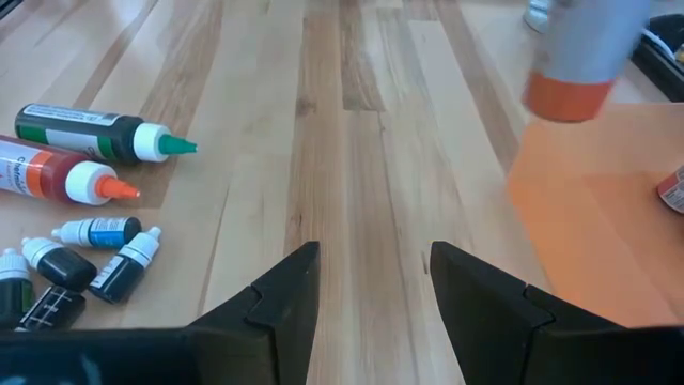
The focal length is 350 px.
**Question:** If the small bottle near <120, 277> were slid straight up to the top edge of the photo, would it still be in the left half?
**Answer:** yes

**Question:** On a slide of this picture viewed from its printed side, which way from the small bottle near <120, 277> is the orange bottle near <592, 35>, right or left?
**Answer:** right

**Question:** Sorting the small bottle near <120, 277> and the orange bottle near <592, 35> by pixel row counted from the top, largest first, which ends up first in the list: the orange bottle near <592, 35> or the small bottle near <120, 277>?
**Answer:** the small bottle

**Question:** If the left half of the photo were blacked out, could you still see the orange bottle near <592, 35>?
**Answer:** yes

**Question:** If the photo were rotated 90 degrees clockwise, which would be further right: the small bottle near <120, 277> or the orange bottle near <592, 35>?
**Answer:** the orange bottle

